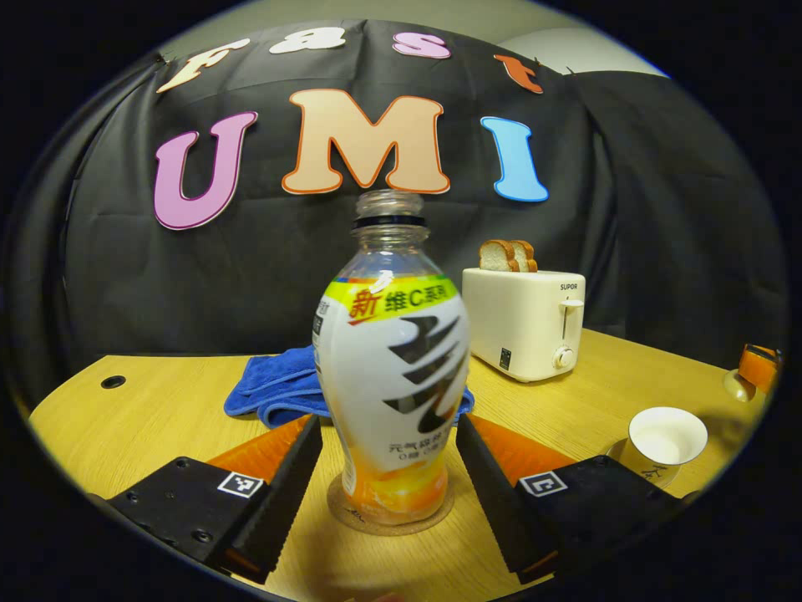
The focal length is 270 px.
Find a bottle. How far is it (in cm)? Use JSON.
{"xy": [393, 320], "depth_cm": 7.9}
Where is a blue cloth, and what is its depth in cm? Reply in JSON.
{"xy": [277, 390], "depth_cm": 26.0}
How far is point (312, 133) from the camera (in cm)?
42.7
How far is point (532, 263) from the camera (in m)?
0.373
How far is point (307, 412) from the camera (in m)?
0.233
